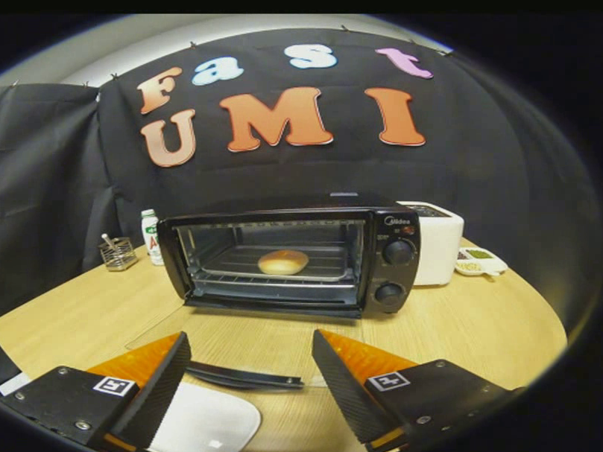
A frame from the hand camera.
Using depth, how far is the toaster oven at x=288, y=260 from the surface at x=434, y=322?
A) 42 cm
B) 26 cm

B

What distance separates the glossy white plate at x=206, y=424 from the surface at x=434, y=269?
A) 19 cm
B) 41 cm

B

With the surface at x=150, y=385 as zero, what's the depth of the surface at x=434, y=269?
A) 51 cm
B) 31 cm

B

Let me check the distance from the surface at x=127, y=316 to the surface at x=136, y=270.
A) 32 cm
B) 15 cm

A

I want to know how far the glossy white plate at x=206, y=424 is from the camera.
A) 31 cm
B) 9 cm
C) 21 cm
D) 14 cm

D

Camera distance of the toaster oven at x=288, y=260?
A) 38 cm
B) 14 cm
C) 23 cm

A

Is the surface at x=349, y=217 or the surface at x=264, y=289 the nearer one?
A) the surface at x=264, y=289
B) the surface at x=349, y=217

B

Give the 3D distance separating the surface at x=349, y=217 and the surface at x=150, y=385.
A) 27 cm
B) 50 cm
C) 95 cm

A

